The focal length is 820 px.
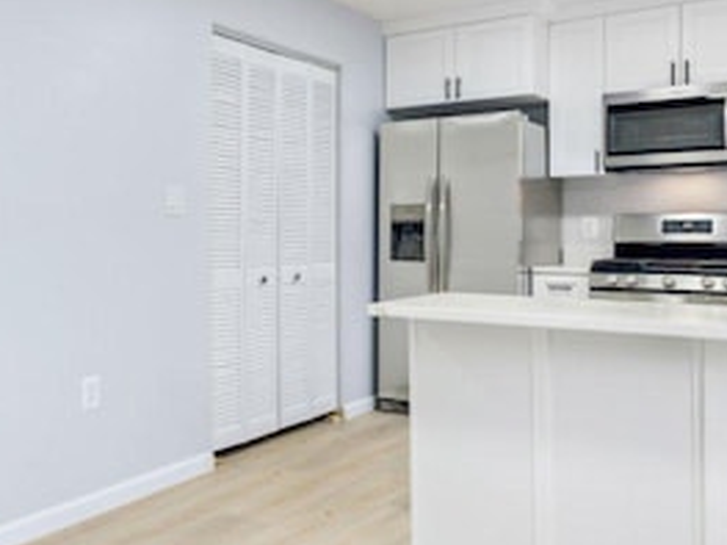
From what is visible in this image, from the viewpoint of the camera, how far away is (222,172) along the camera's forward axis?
3850 millimetres

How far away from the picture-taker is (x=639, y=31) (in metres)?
4.76

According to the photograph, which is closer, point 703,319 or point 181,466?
point 703,319

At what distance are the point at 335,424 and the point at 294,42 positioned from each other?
6.90ft

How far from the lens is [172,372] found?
3503mm

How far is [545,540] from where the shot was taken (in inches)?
91.8

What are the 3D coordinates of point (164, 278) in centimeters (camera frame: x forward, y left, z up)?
(343, 86, -2)

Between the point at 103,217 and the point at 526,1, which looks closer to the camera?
the point at 103,217

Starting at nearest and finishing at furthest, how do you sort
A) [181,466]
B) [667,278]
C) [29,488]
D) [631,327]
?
[631,327] → [29,488] → [181,466] → [667,278]

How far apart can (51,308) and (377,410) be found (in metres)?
2.62

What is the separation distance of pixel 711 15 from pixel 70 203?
11.4ft

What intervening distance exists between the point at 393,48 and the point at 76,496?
331 centimetres

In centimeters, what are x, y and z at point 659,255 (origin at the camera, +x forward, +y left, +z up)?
(497, -163, 10)

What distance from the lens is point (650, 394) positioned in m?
2.20

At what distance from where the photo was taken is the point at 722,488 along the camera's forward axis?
2.11m

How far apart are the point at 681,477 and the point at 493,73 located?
124 inches

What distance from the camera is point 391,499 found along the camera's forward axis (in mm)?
3444

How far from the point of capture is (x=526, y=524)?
2.35 m

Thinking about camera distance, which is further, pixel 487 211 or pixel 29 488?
pixel 487 211

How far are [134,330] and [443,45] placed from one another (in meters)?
2.70

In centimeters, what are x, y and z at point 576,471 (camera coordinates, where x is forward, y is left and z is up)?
(229, -54, -52)

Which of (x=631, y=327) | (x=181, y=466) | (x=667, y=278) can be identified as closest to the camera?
(x=631, y=327)

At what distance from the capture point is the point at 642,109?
4720 mm
